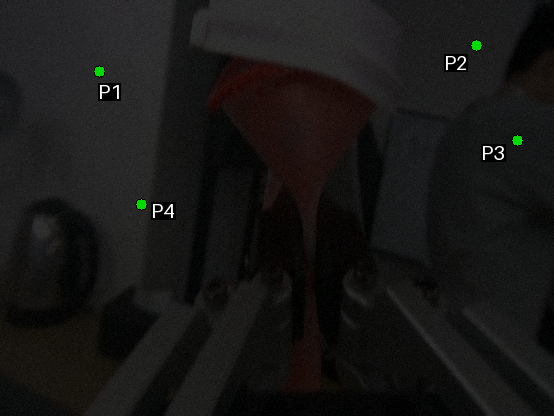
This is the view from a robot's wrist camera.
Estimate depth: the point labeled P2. 240.7 cm.
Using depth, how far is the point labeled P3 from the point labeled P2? 223.2 cm.
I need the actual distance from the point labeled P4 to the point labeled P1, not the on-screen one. 29.8 cm.
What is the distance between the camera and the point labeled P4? 76.2 cm.
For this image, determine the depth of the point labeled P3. 70.6 cm.
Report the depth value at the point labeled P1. 76.3 cm.
